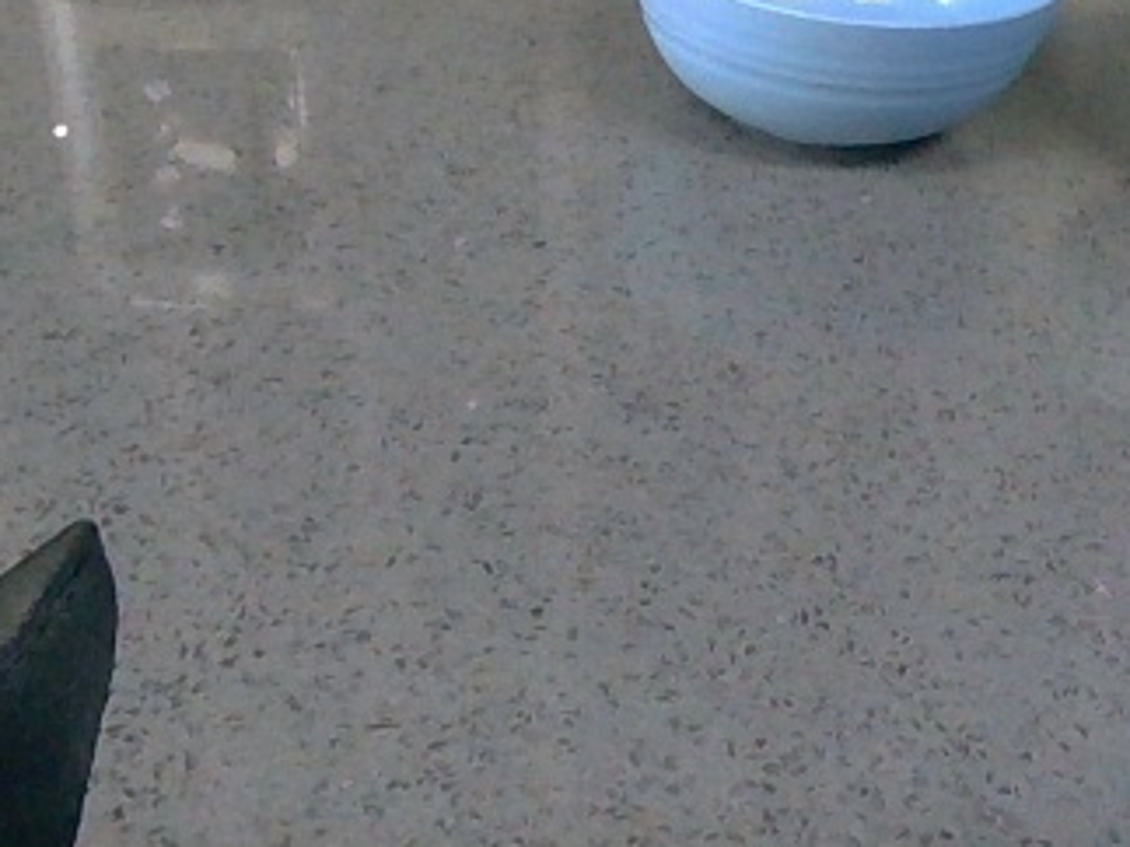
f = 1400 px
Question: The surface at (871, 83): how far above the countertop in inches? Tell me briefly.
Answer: The surface at (871, 83) is 1.5 in above the countertop.

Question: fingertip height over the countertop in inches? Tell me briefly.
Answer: The tool tip's height over the countertop is 5.0 in.

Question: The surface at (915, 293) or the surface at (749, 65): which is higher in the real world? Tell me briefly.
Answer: Of the surface at (915, 293) and the surface at (749, 65), the surface at (749, 65) is higher.

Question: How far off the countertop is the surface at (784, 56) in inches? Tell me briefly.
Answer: Measured up from the countertop, the surface at (784, 56) is at 1.7 in.

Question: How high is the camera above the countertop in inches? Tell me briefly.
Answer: The camera is 7.9 in above the countertop.

